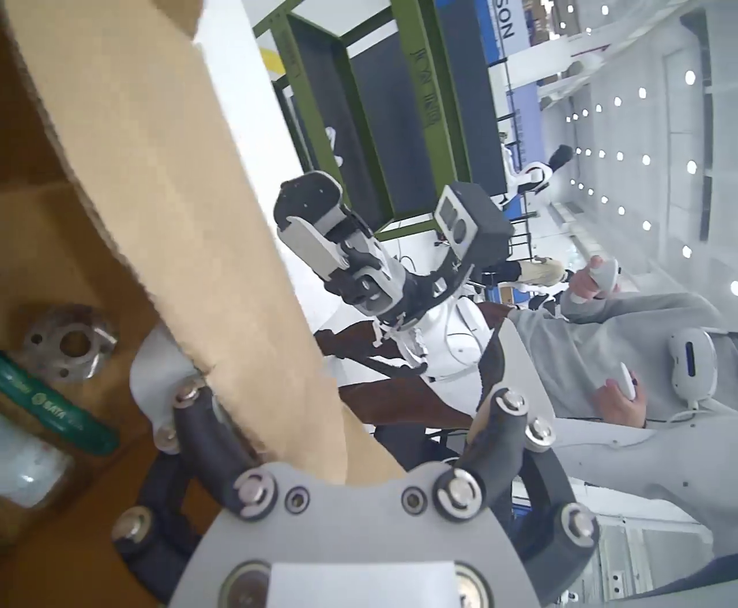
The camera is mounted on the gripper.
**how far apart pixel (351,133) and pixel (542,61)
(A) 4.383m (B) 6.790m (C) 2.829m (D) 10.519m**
A

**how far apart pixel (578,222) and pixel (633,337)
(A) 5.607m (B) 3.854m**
A

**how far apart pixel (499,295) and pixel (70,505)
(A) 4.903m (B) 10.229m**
A

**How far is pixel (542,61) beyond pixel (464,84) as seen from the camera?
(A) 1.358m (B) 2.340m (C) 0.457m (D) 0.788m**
B

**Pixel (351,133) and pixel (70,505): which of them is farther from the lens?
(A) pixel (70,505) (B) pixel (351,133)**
B

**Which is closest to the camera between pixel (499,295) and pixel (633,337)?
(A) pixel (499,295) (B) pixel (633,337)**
B

